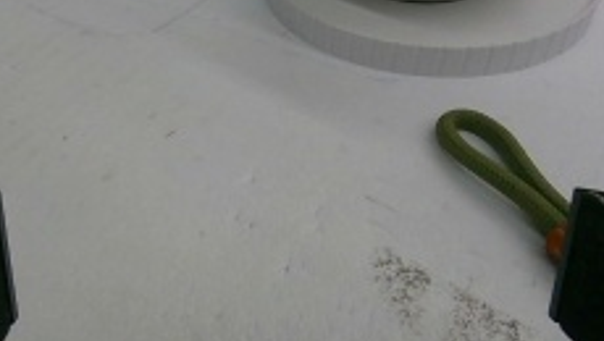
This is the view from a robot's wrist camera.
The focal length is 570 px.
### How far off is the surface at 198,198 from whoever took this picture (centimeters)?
Depth: 20.7 centimeters.

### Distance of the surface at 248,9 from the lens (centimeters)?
I'd estimate 30.0 centimeters.

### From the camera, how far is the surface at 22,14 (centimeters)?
Maybe 29.4 centimeters.

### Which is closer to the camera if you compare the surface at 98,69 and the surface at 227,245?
The surface at 227,245, I think.

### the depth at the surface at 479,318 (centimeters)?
17.9 centimeters from the camera.

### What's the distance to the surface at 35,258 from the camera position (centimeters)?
Maybe 18.4 centimeters.

